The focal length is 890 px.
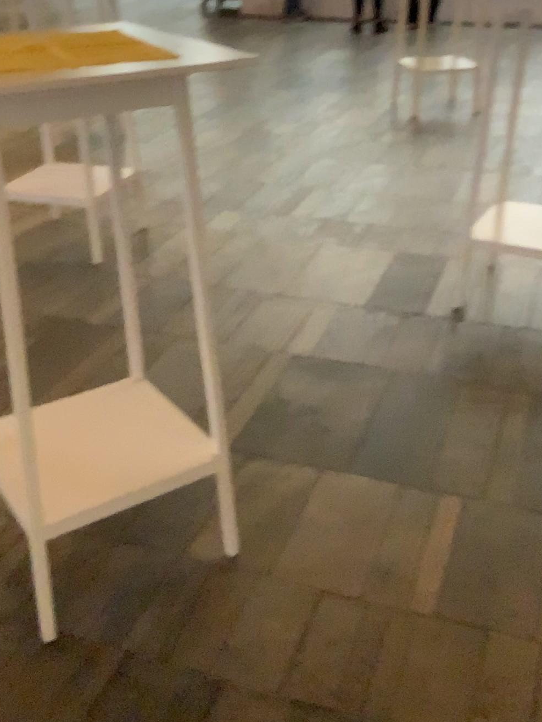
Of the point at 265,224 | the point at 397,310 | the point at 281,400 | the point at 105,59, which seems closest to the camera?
the point at 105,59

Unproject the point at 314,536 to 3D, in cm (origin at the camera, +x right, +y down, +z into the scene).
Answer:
(11, 44, 225)

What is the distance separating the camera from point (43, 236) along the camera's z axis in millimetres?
4127

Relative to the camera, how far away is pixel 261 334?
127 inches

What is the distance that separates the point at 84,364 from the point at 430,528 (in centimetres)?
130

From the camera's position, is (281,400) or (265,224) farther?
(265,224)

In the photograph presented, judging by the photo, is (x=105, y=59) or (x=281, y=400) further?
(x=281, y=400)

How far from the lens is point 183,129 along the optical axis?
1.68 m

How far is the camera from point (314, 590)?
208 centimetres

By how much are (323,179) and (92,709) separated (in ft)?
11.5

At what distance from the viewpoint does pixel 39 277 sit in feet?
12.1

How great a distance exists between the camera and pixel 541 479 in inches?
95.9

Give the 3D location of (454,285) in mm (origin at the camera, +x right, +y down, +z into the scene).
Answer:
(742, -304, 3558)

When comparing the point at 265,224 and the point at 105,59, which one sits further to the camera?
the point at 265,224

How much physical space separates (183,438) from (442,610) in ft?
2.33

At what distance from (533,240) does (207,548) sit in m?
1.79

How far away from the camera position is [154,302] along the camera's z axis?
327 centimetres

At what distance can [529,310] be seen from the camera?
3344mm

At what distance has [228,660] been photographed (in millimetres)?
1904

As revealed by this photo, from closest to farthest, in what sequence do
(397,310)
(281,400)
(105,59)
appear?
(105,59)
(281,400)
(397,310)

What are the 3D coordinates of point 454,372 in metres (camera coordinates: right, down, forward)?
(0.61, 0.04, 2.96)

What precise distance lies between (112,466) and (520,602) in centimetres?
97

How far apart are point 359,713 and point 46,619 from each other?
69 cm
